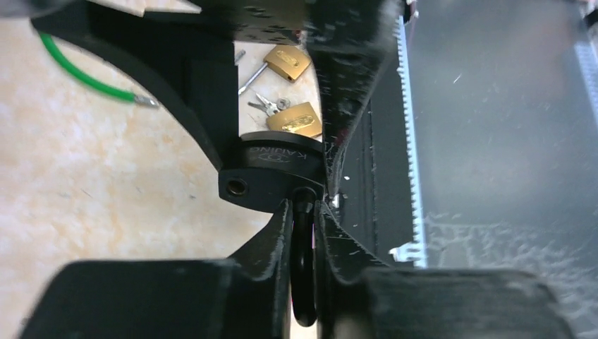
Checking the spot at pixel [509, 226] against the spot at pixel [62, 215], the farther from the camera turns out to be the spot at pixel [509, 226].
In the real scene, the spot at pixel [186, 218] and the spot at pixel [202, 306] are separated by 36 cm, point to point.
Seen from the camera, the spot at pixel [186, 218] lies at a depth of 37 cm.
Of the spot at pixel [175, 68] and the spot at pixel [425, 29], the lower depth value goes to the spot at pixel [175, 68].
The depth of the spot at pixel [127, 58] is 10 cm.
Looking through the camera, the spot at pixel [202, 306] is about 4 cm away.
